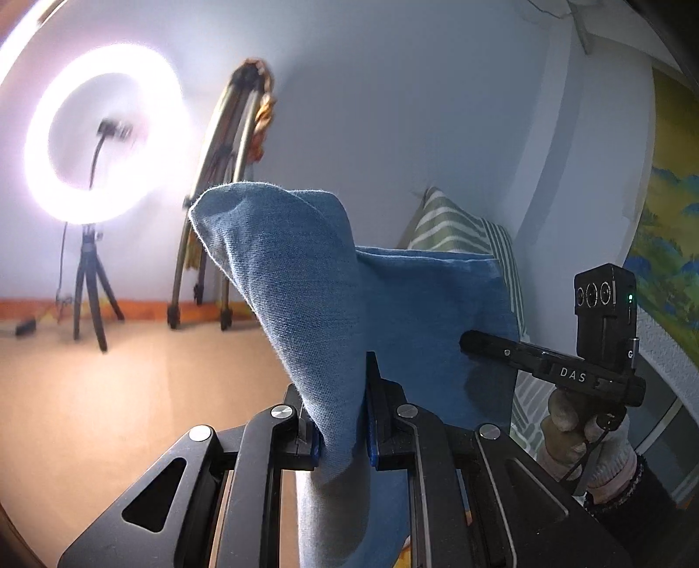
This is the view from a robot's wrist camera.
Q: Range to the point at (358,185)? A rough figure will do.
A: Its depth is about 0.59 m.
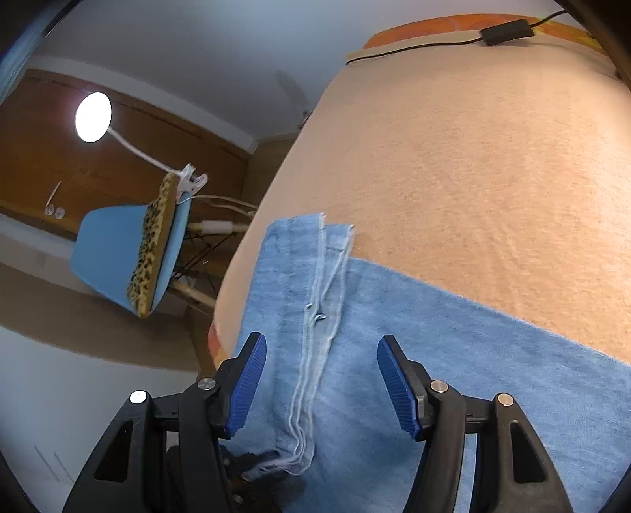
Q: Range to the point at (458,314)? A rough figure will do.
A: Its depth is about 0.11 m.
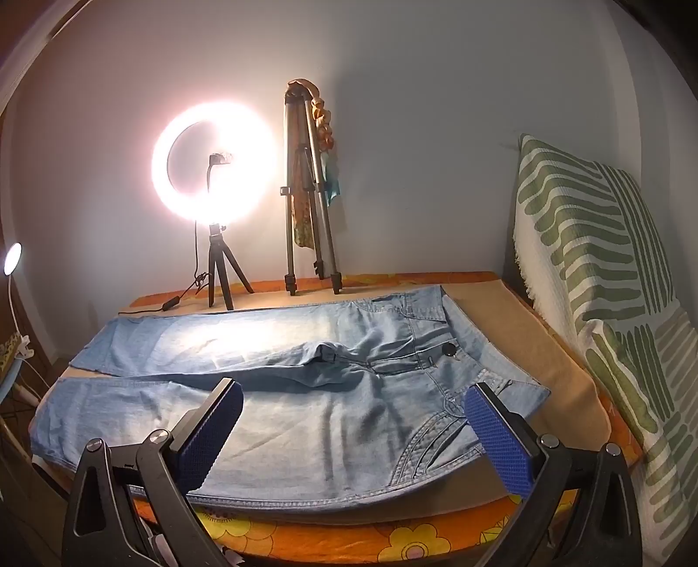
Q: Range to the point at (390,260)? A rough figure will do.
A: Its depth is about 0.76 m.
